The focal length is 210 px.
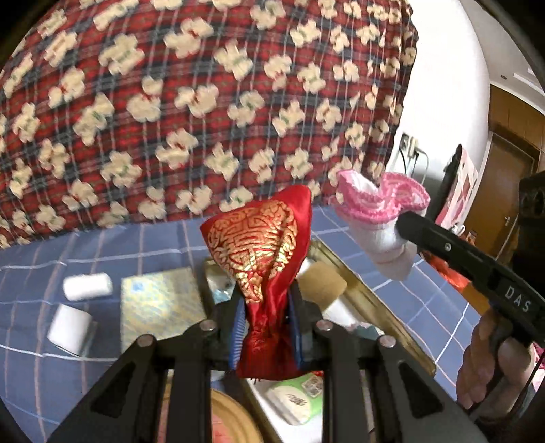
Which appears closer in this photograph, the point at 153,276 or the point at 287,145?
the point at 153,276

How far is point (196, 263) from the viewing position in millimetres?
321

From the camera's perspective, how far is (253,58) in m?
0.280

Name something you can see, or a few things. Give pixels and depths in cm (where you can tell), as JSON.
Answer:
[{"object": "gold patterned box", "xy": [160, 307], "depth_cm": 18.1}, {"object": "blue checked cloth", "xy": [51, 273]}, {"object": "sock", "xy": [382, 218], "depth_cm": 11.0}, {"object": "round pink tin lid", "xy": [232, 423]}, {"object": "green packet", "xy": [296, 399], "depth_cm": 14.2}, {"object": "red plaid floral blanket", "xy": [204, 85], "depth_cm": 27.7}]

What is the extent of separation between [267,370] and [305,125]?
0.462 m

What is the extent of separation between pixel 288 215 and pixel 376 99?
0.595 metres

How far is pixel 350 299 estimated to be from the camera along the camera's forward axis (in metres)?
0.287

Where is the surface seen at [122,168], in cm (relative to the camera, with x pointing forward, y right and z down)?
(28.9, -25.4, -11.4)

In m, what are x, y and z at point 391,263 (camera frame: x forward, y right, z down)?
(0.139, 0.097, 0.024)

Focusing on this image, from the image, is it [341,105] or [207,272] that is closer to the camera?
[207,272]

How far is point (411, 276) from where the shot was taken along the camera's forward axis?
1.215 ft

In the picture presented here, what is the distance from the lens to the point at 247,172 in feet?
1.429

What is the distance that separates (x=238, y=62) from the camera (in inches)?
10.82

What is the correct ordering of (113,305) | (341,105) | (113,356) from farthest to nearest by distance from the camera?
(341,105)
(113,305)
(113,356)

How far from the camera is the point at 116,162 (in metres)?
0.277

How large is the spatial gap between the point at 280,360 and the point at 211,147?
367 millimetres

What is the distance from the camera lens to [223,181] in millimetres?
422

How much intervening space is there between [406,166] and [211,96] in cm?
78.9
